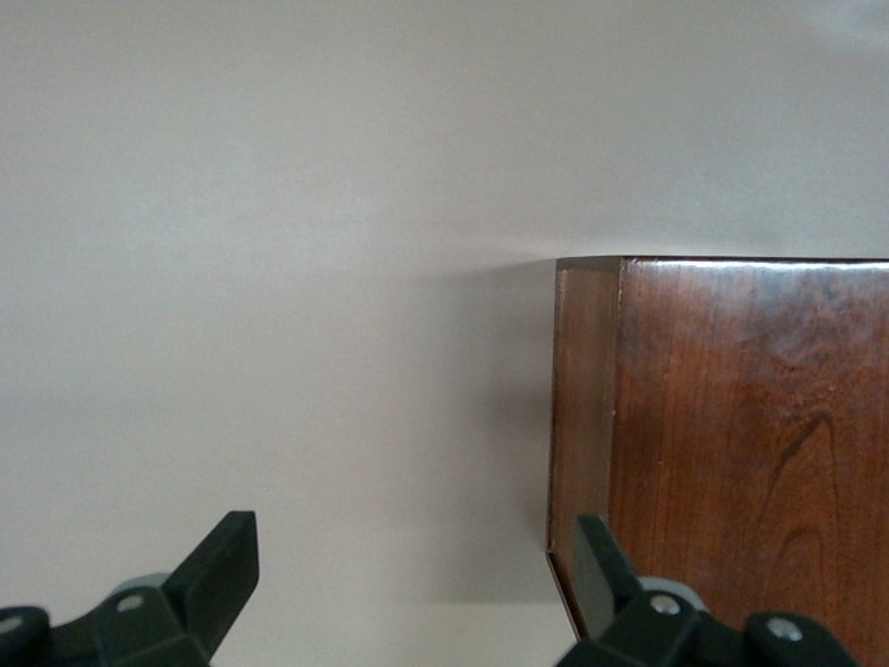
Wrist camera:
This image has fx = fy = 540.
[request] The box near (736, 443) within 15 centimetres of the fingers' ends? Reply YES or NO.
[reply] NO
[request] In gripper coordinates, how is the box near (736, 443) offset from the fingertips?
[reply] 22.4 centimetres right; 3.6 centimetres down; 23.2 centimetres forward
